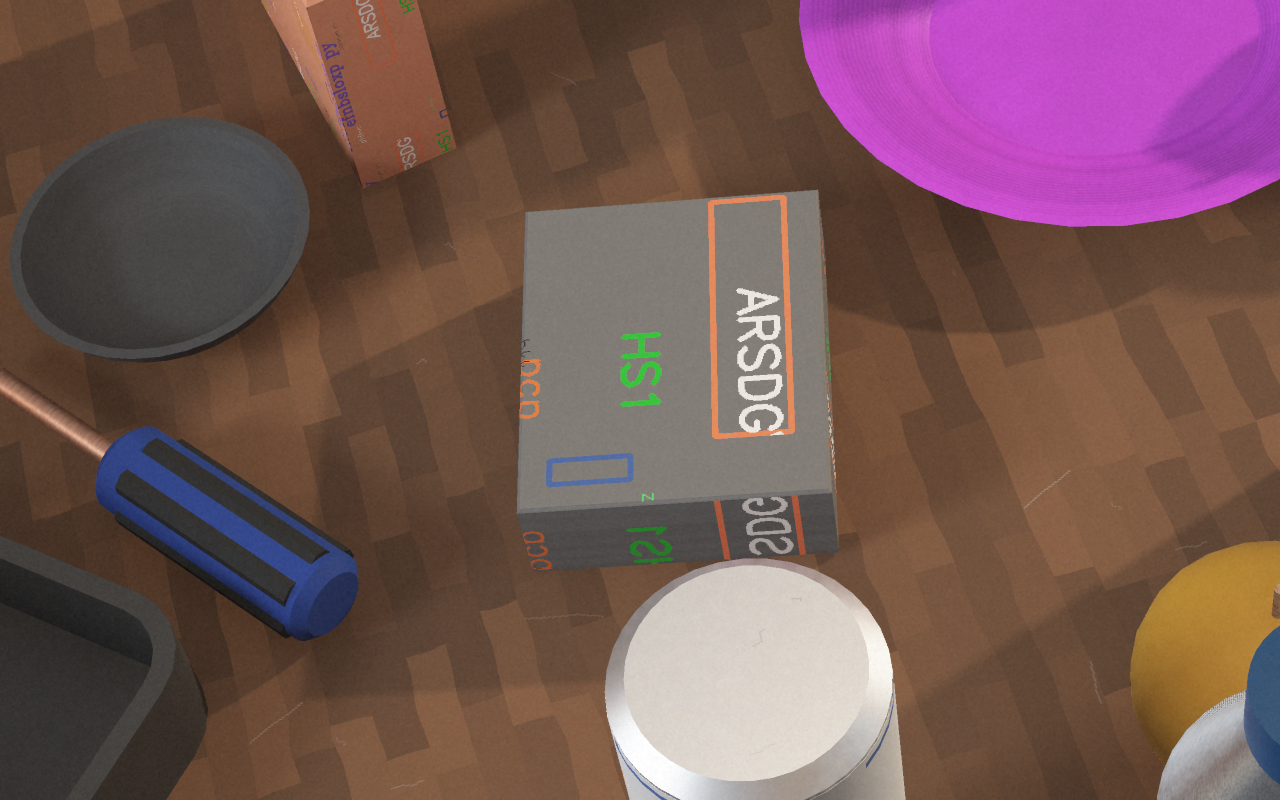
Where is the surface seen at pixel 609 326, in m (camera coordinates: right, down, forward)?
(-0.007, -0.018, 0.704)

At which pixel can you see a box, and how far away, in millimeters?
(676, 383), 692 millimeters

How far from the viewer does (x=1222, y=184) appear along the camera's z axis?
0.721 m

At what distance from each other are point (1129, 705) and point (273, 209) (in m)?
0.263

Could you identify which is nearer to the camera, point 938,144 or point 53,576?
point 53,576

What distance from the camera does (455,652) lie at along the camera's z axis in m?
0.689

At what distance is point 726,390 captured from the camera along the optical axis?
689mm

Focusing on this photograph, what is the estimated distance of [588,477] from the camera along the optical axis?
67.9 centimetres

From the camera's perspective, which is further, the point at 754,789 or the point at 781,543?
the point at 781,543

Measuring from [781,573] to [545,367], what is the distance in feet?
0.582

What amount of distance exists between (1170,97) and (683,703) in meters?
0.301

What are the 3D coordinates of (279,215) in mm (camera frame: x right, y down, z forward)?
(-95, -49, 759)

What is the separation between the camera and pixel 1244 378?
0.707 meters

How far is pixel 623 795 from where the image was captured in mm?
662

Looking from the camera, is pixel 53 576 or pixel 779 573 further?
pixel 53 576

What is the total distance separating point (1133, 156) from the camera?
0.743 meters

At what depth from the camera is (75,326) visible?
746 millimetres

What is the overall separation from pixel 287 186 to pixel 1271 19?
265 millimetres
